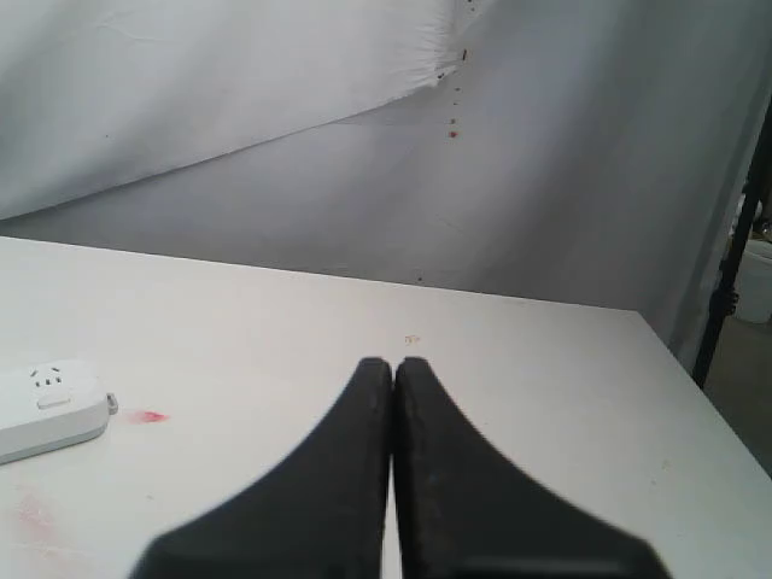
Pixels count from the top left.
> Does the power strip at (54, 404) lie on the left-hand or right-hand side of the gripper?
left
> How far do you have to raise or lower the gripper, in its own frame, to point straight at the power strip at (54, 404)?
154 mm down
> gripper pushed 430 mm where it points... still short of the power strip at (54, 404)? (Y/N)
N
